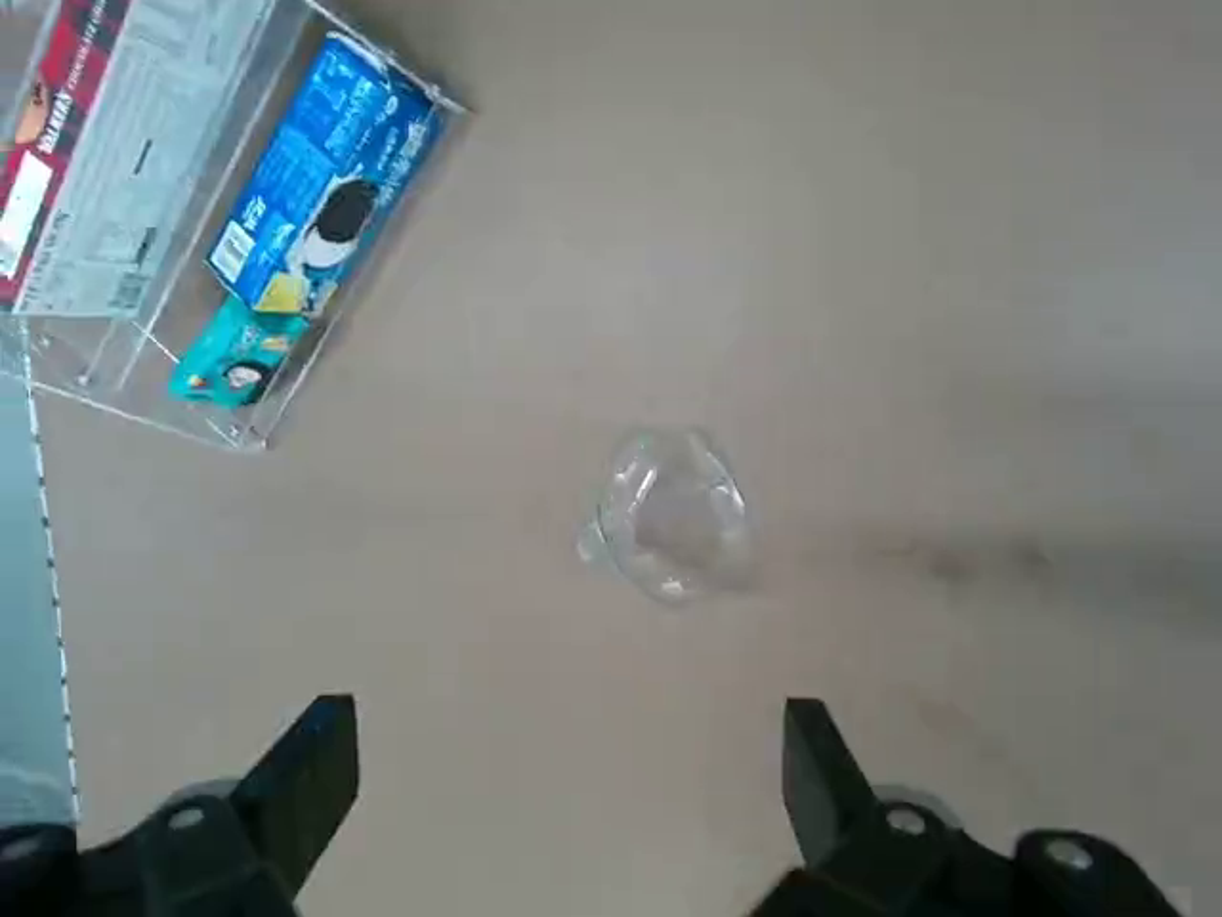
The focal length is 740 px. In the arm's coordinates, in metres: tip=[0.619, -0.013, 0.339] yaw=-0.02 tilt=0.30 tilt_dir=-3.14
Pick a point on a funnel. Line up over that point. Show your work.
Funnel: at (669, 514)
Where the gripper would land: (765, 479)
Offset right in the image ≈ -0.063 m
Offset up in the image ≈ -0.027 m
Image right, in the arm's axes = (cos(yaw), sin(yaw)) = (cos(-0.02), sin(-0.02)) = (1.000, -0.020)
Image up, in the arm's axes = (-sin(yaw), cos(yaw)) = (0.020, 1.000)
Move = offset right · image right + offset up · image up = -0.063 · (1.000, -0.020) + (-0.027) · (0.020, 1.000) = (-0.064, -0.026) m
Target = tip + move = (0.619, -0.013) + (-0.064, -0.026) = (0.555, -0.039) m
Distance to move = √((-0.064)² + (-0.026)²) = 0.069 m
Lined up to begin with (within 0.02 m)? 0.069 ≥ 0.02, so no
